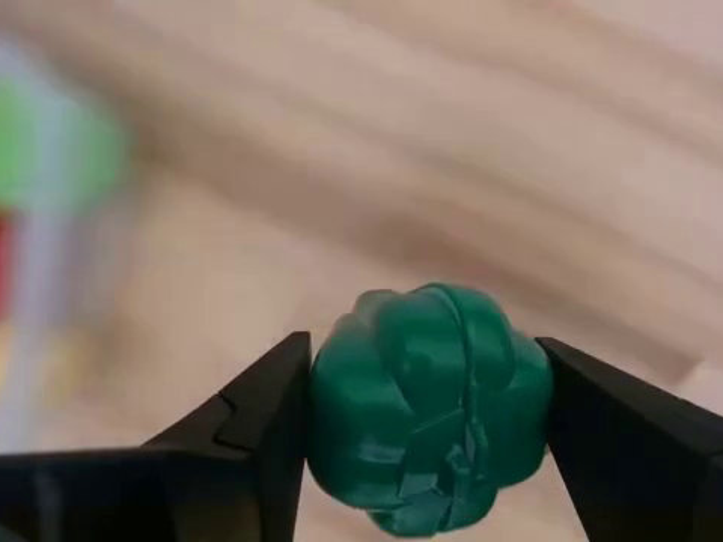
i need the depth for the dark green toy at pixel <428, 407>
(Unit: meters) 0.078 meters
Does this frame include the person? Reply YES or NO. NO
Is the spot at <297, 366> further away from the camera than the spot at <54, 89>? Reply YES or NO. NO
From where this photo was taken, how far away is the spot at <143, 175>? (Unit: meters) 0.213 meters
